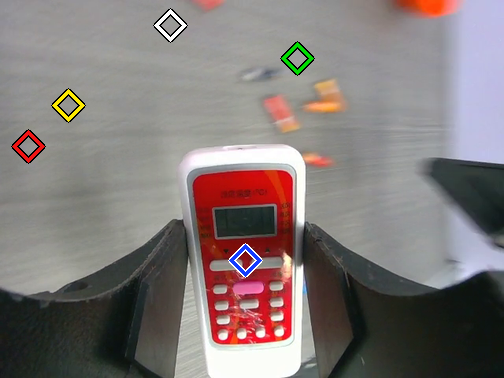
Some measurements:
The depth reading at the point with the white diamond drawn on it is 252 millimeters.
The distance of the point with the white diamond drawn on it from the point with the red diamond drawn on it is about 143 millimeters.
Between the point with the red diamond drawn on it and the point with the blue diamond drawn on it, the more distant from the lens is the point with the red diamond drawn on it.
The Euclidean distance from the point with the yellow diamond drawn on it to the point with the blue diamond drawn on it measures 167 millimeters.
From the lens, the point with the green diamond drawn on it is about 344 millimeters away.
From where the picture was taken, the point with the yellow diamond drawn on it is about 209 millimeters away.
